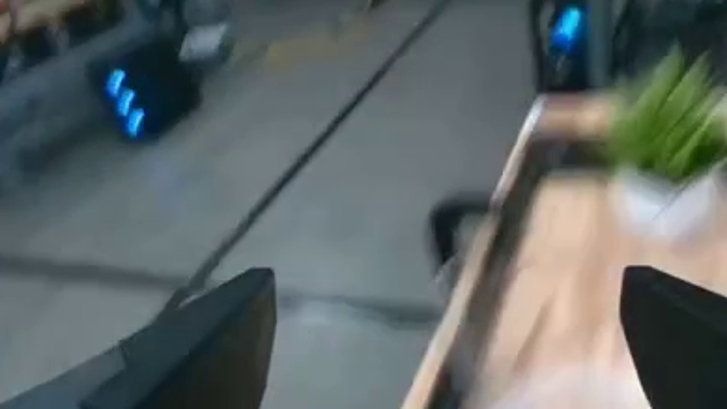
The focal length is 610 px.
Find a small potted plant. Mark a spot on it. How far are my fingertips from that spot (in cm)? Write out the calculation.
Where the fingertips would meet: pixel (457, 294), depth ≈ 11.0 cm
Small potted plant: pixel (669, 139), depth ≈ 50.8 cm
Forward = object depth - fingertip depth = 50.8 - 11.0 = 39.8 cm
Right of the fingertips ≈ 21.6 cm
Down from the fingertips ≈ -6.1 cm
Distance = sqrt(forward^2 + right^2 + down^2) = sqrt(39.8^2 + 21.6^2 + (-6.1)^2) = 45.7 cm
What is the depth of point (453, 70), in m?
3.231
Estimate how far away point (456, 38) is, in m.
3.614
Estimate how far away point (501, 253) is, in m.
0.599
